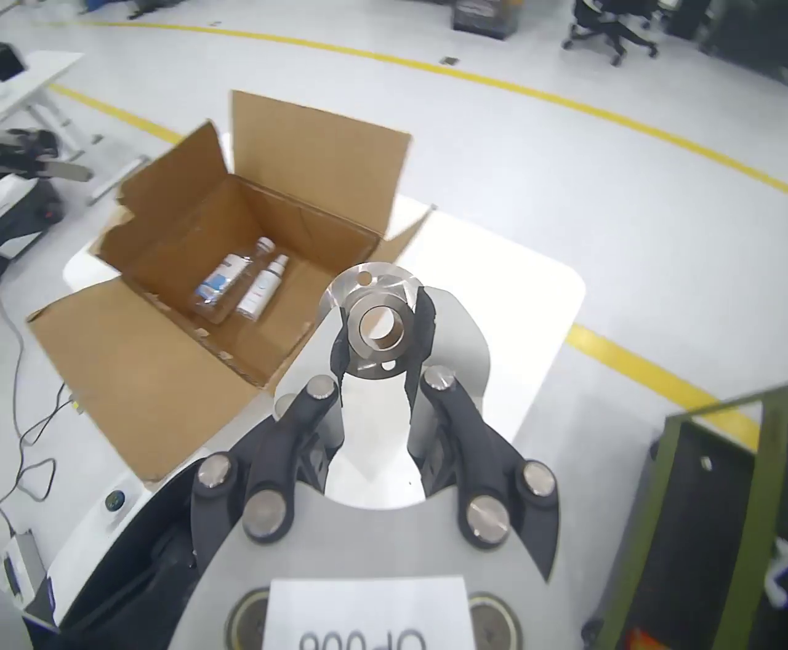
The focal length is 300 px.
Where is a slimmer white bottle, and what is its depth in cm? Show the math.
Pixel: (261, 289)
Edge pixels: (245, 316), (285, 255)
Span in pixels = sqrt((285 - 245)^2 + (316 - 255)^2) = 73 px
Physical span: about 13.7 cm
Distance = focal length * physical span / span in pixels = 300 * 13.7 / 73 = 56.3 cm
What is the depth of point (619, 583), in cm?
65.1
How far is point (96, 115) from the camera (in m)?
2.18
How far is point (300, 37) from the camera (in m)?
2.46
